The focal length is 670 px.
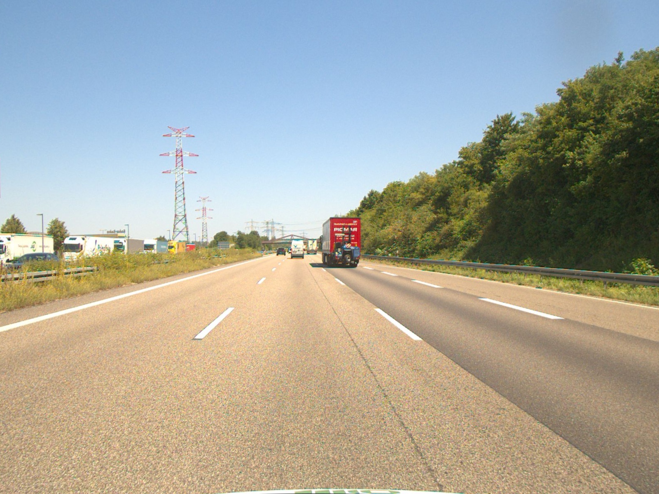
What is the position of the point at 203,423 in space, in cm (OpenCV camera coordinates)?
(-111, 148, 582)

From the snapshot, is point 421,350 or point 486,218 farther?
point 486,218

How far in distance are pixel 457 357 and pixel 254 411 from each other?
4.15m

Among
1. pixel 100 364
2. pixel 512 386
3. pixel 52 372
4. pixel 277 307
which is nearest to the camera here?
pixel 512 386

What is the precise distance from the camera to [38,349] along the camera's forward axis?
32.5 ft

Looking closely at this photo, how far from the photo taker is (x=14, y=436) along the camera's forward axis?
17.6 ft

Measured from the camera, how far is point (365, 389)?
285 inches

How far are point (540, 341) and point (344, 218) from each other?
43.9 metres

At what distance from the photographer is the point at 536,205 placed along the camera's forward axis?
134ft

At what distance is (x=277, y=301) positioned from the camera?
62.6ft

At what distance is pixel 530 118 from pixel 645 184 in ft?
83.6

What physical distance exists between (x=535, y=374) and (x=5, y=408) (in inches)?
234

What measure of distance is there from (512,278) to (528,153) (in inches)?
417

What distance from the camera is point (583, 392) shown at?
7188 millimetres

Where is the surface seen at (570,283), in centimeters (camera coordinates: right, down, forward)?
(909, 129, 2531)

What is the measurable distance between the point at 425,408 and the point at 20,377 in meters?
4.81

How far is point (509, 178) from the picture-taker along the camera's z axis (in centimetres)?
4392

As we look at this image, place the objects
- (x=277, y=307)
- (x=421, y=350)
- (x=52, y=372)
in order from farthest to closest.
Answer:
1. (x=277, y=307)
2. (x=421, y=350)
3. (x=52, y=372)

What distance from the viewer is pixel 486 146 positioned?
66.4 m

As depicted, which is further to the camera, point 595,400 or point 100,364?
point 100,364

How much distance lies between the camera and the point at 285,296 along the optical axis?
69.0 ft

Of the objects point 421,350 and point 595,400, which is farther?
point 421,350

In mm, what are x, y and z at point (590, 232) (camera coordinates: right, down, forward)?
(12820, -662, 33019)
